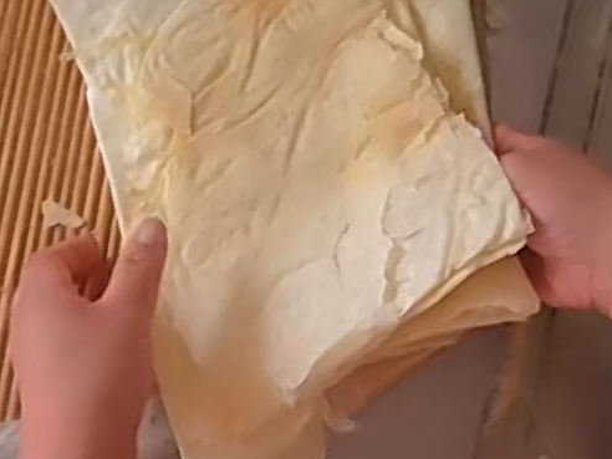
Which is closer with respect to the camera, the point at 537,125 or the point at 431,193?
the point at 431,193

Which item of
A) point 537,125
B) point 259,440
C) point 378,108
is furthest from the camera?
point 537,125

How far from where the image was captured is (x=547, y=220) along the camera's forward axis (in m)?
0.451

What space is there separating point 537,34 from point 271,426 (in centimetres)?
31.9

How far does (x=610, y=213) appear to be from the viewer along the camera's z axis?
0.442m

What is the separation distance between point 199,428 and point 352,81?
0.690 feet

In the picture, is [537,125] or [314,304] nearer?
[314,304]

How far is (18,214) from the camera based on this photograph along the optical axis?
1.805ft

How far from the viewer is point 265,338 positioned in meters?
0.476

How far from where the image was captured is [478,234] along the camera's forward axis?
454 mm

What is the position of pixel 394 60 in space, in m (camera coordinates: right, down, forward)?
(0.051, -0.097, 0.528)

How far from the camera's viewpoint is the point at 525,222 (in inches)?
17.61

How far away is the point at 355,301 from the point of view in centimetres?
46.4

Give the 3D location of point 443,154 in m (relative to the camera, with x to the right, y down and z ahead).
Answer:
(0.072, -0.039, 0.485)

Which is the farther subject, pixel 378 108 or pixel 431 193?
pixel 378 108

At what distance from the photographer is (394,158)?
0.497m

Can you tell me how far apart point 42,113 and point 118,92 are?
0.185 ft

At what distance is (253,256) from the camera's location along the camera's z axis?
1.654ft

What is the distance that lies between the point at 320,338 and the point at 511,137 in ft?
0.525

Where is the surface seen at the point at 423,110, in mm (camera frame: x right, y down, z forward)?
(65, -66, 513)

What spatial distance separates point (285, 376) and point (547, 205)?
0.152 metres

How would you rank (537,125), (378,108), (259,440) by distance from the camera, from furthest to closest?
(537,125) → (378,108) → (259,440)

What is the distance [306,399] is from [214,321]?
65mm
